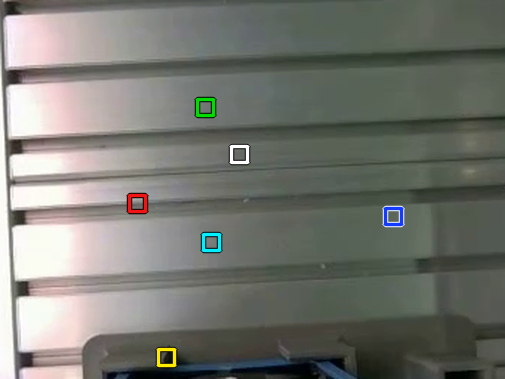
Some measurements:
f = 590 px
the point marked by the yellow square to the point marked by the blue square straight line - 14.9cm
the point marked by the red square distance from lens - 32.7cm
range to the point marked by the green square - 33.8cm
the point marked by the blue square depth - 33.8cm
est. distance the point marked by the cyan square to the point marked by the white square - 5.2cm
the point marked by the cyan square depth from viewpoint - 32.7cm
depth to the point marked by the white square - 33.6cm
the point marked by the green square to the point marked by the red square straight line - 6.7cm
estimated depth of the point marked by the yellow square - 29.2cm
